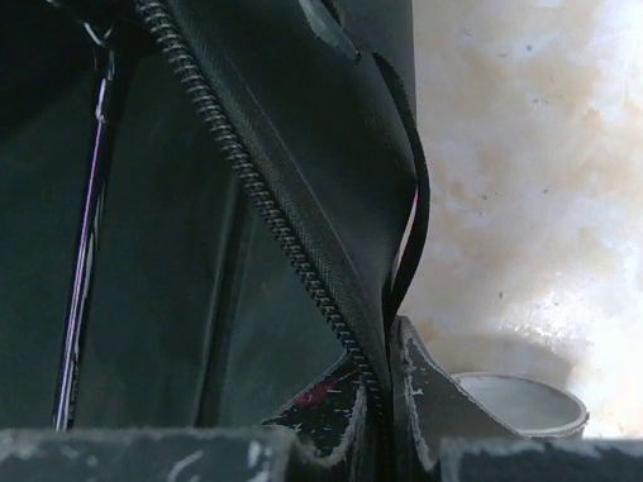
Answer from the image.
Find the depth of the spot at pixel (617, 224). (Unit: millimetres)
Answer:
238 mm
Give the depth of the spot at pixel (375, 315) relative to the camera. (Unit: millimetres)
Answer:
112 mm
I'm wondering how far the spot at pixel (482, 261) is from the spot at pixel (518, 296). (Unit: millimetres)
Answer:
24 mm
